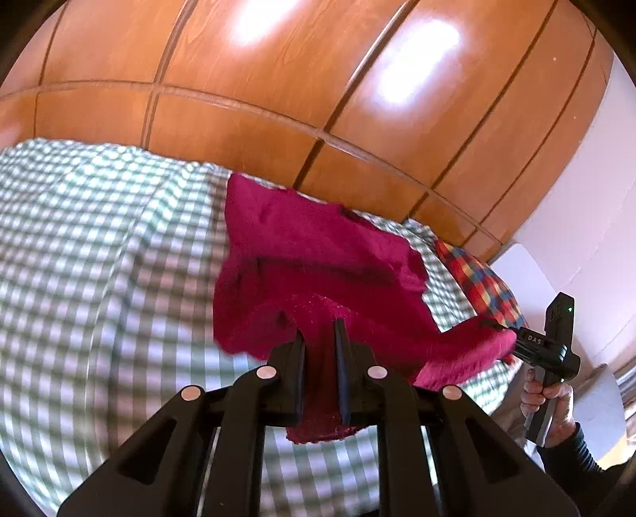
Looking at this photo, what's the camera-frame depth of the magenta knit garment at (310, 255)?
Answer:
0.340m
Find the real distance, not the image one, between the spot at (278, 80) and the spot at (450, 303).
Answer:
0.640m
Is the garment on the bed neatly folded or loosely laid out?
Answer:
It is loosely laid out, with creases and part of it bunched up.
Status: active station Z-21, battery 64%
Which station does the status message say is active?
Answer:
The active station is Z-21.
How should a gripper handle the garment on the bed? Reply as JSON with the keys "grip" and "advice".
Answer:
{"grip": "gentle pinch", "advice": "Take hold of a fold of the fabric and lift slowly so it doesn't snag or stretch."}
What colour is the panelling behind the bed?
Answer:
Glossy orange-brown
